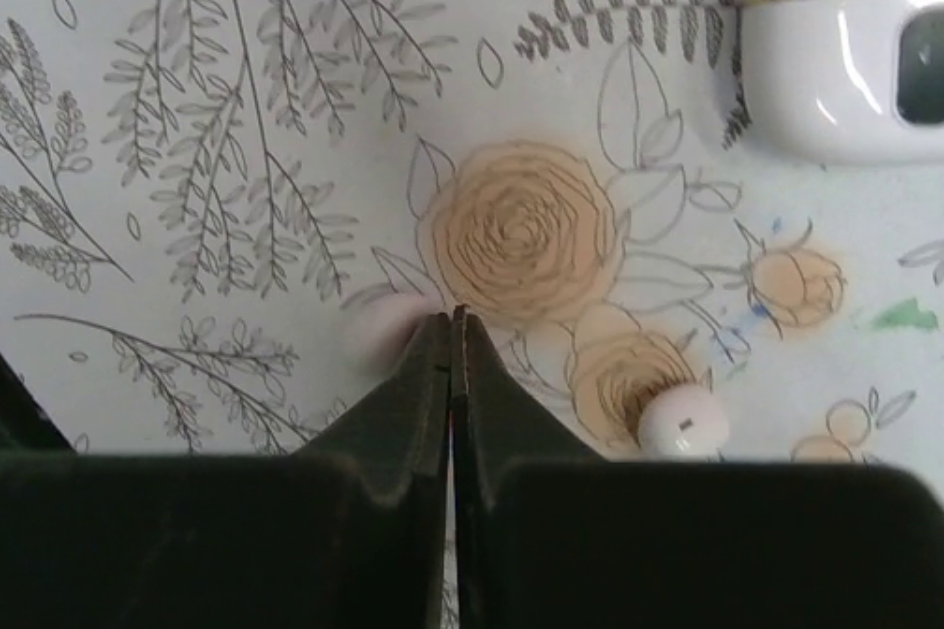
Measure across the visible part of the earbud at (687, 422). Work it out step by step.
True size ≈ 1.7 cm
Edge pixels: (639, 422), (727, 422)
Size in pixels = 727 − 639 = 88 px
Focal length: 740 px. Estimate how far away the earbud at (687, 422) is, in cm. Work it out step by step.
Distance = focal length × true size / size in pixels = 740 × 1.7 / 88 = 14.3 cm
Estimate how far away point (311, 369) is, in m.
0.162
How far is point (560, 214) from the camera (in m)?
0.152
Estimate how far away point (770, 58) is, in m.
0.127
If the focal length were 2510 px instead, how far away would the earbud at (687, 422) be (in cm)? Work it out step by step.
Distance = focal length × true size / size in pixels = 2510 × 1.7 / 88 = 48.5 cm
